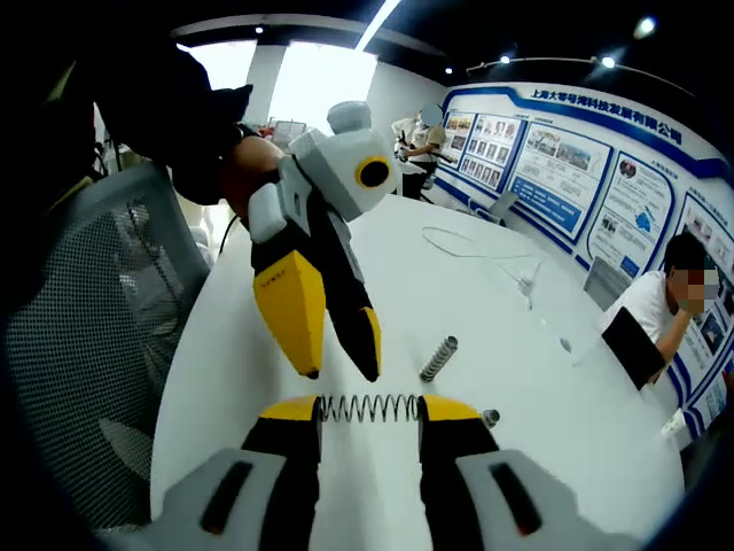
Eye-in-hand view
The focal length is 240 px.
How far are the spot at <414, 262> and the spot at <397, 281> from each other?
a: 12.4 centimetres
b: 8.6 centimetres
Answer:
b
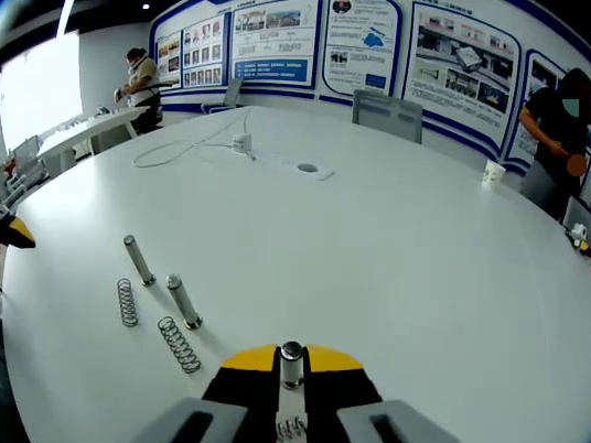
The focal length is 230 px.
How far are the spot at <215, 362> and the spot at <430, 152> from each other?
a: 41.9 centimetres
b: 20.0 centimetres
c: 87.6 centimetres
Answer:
c
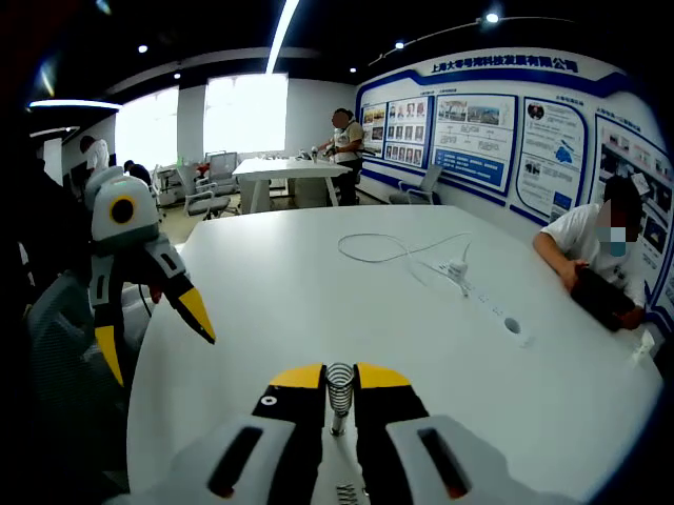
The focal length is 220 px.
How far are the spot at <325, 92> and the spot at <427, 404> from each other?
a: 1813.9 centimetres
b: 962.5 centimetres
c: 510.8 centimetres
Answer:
c
